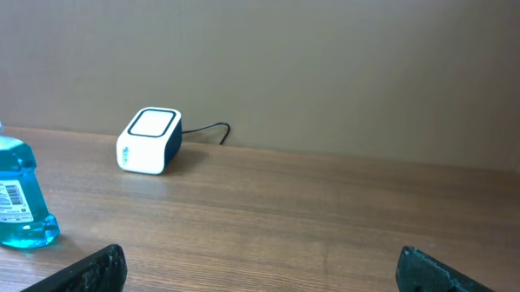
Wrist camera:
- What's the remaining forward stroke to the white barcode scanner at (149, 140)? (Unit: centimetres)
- 38.7 cm
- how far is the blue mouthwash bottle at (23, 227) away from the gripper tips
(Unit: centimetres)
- 35.8 cm
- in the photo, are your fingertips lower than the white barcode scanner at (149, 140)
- yes
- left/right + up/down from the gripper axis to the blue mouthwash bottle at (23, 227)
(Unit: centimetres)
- left by 27.4 cm; down by 13.7 cm
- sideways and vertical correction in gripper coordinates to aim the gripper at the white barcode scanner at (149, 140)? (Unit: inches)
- left by 7.9 in; down by 4.3 in
